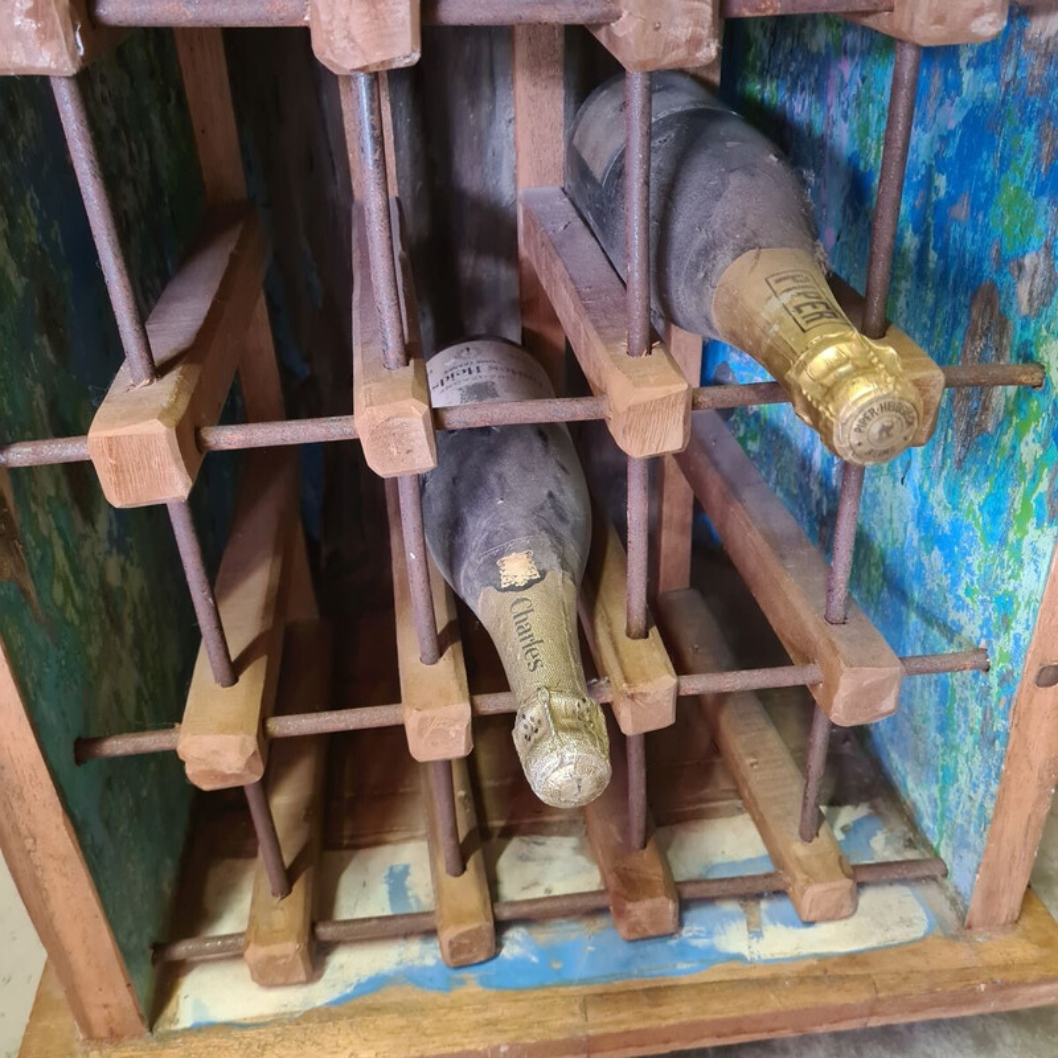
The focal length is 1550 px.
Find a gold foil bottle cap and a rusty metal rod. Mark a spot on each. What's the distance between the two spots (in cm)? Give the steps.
Gold foil bottle cap: pixel (858, 398), depth ≈ 51.9 cm
Rusty metal rod: pixel (504, 701), depth ≈ 67.2 cm
Gap in the image plane ≈ 16.9 cm
Depth gap = 67.2 − 51.9 = 15.3 cm
Distance = √(gap in the image plane² + depth gap²) = √(16.9² + 15.3²) = 22.8 cm
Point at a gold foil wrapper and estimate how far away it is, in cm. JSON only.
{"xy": [546, 683], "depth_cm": 59.1}
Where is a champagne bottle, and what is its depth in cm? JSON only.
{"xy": [521, 561], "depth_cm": 66.8}
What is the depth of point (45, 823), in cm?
66.2
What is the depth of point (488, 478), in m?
0.71
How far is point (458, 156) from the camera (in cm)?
85.3
